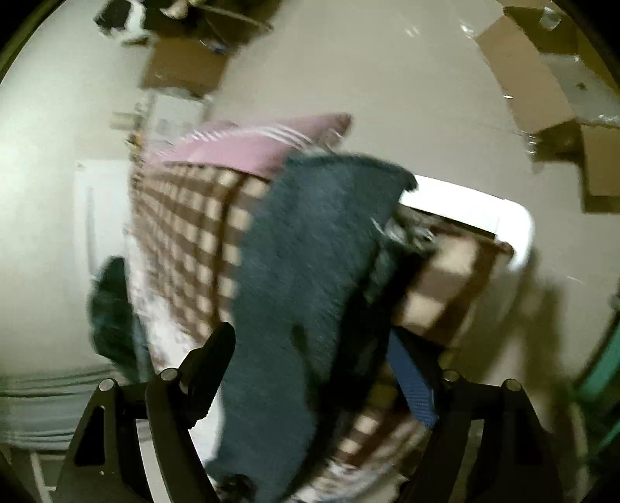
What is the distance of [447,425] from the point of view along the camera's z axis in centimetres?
4.5

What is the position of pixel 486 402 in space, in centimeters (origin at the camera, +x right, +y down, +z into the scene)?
(6.1, 4.7, 5.2)

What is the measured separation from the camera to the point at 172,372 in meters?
0.068

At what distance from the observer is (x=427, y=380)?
65 millimetres

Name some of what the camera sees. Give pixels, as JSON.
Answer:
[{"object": "brown checked cover", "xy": [194, 224]}, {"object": "pink striped pillow", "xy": [248, 147]}, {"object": "frayed hem", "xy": [391, 170]}, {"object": "pants", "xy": [310, 271]}]

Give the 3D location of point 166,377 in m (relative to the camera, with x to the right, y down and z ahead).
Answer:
(-0.048, 0.040, 0.065)

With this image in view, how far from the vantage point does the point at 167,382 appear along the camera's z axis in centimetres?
6.2

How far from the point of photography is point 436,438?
0.043 m

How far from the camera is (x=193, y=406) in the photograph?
0.062m

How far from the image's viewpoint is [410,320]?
0.097 metres

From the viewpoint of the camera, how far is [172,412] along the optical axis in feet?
0.165
